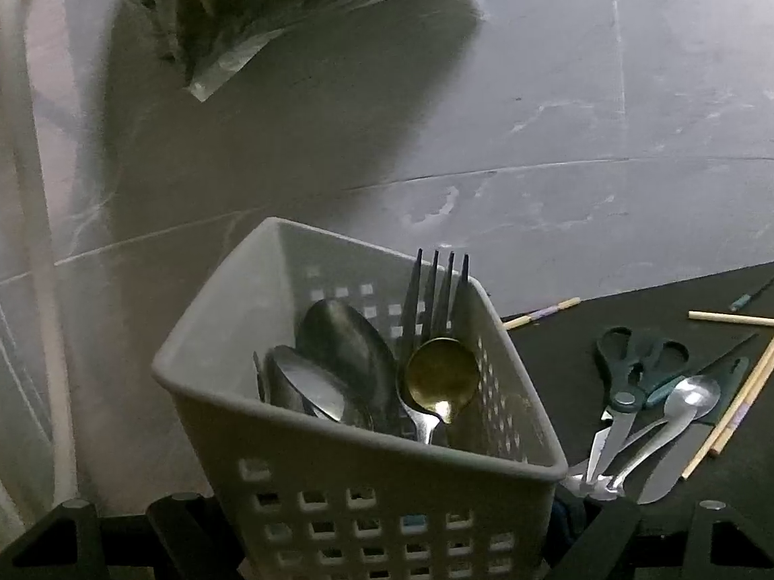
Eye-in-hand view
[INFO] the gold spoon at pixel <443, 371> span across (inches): 1
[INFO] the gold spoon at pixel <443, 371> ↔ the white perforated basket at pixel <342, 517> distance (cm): 9
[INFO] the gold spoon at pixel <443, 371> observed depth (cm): 19
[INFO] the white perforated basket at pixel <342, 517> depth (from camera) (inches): 4
